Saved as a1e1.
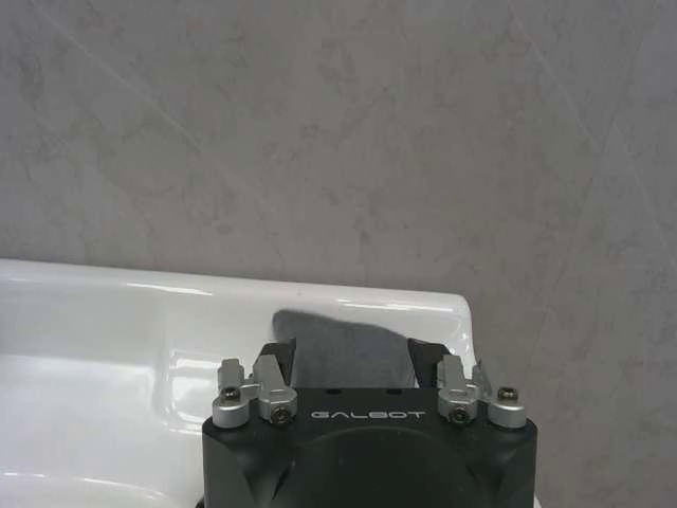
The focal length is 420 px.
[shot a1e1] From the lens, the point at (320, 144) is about 270mm away.
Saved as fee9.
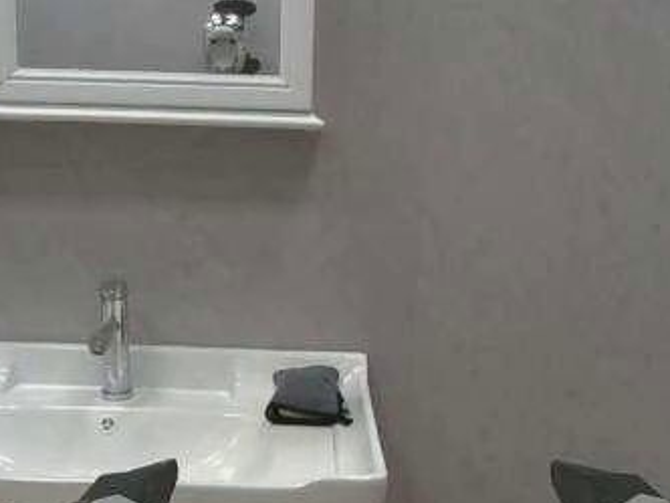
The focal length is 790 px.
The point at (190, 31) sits 1198mm from the camera.
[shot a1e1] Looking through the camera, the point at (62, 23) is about 238mm away.
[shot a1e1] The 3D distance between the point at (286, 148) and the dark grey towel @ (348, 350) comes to 139mm.
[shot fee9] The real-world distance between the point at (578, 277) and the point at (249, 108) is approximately 604mm.
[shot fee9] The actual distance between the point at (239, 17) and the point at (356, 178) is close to 307mm.
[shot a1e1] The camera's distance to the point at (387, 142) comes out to 270mm.
